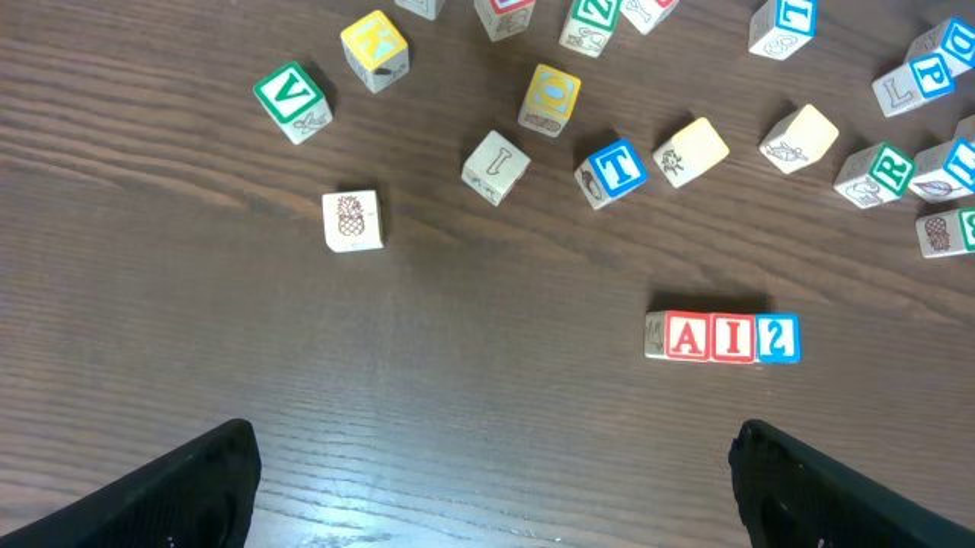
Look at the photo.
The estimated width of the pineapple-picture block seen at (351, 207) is 3 cm.
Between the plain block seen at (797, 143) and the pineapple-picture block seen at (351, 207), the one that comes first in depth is the pineapple-picture block.
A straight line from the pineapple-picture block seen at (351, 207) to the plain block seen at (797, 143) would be 29 cm long.
